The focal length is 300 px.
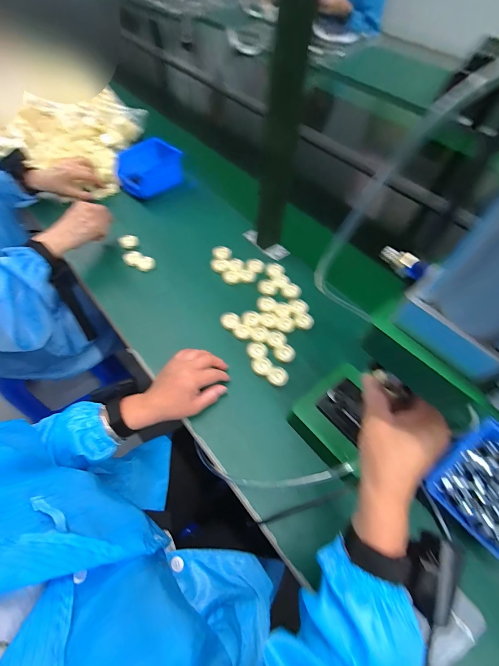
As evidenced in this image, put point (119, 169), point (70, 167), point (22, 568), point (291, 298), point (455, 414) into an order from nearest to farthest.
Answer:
point (22, 568) < point (455, 414) < point (291, 298) < point (70, 167) < point (119, 169)

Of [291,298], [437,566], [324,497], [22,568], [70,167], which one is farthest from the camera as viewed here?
[70,167]

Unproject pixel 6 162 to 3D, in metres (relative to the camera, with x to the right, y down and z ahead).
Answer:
(-0.548, -0.378, 0.673)

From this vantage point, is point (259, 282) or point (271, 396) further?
point (259, 282)

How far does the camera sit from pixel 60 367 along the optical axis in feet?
2.755

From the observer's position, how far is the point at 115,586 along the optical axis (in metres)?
0.227

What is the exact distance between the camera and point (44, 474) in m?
0.275

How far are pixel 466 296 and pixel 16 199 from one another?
36.54 inches

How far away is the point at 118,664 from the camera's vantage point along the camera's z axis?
182mm

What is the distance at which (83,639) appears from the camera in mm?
177

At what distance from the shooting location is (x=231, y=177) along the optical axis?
793 millimetres

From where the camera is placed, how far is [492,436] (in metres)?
0.415

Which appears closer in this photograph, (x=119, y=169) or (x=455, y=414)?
(x=455, y=414)

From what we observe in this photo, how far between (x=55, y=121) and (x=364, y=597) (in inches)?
46.74

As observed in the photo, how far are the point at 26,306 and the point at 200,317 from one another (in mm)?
313

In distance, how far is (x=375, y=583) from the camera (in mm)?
246

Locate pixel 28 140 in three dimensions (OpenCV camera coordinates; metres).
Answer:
(-0.574, -0.492, 0.784)

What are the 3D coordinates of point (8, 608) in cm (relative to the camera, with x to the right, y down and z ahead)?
(-15.1, 17.3, 16.4)

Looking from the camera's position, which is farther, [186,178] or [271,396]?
[186,178]

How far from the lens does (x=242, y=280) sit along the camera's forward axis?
617 mm

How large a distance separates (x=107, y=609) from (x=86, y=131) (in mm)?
1063

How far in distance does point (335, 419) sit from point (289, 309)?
0.229m

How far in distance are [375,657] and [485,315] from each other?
10.69 inches
